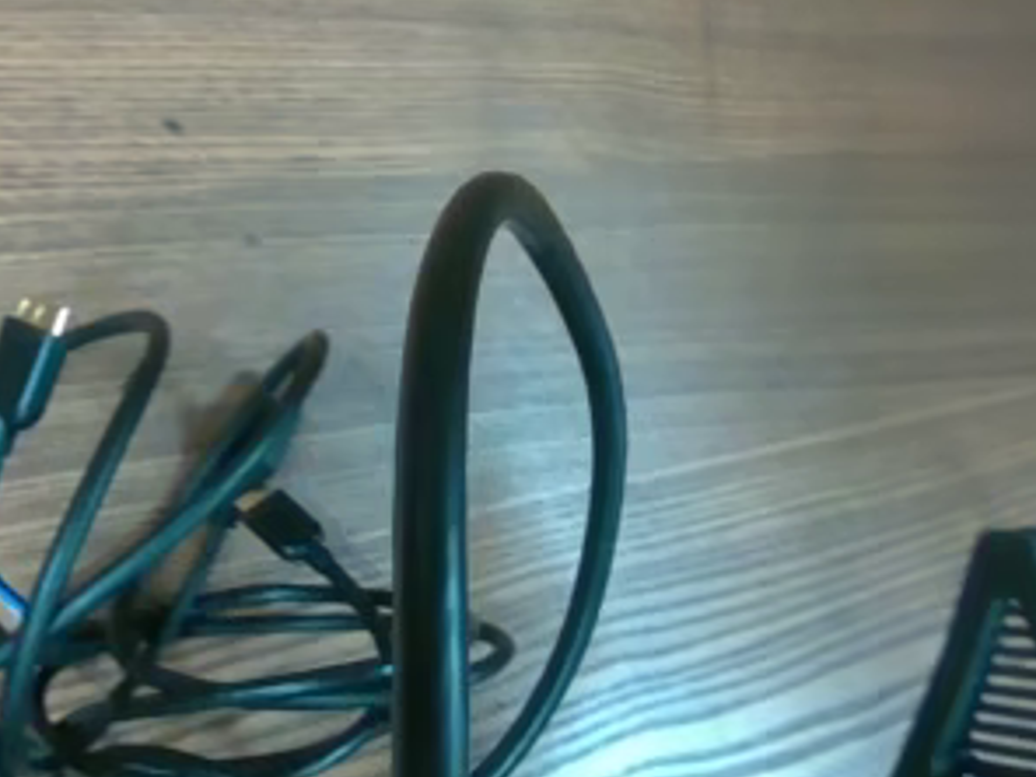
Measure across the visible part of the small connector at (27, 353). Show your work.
Real size ≈ 3.5 cm
Endpoints: (6, 419), (43, 306)
Size in pixels = √((43 - 6)² + (419 - 306)²) = 119 px
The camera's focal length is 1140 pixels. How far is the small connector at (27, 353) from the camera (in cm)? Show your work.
Depth = focal length × real size / size in pixels = 1140 × 3.5 / 119 = 33.5 cm
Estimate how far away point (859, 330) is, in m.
0.505
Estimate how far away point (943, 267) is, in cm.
53.3
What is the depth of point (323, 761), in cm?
37.6
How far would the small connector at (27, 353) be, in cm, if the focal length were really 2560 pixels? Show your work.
Depth = focal length × real size / size in pixels = 2560 × 3.5 / 119 = 75.3 cm
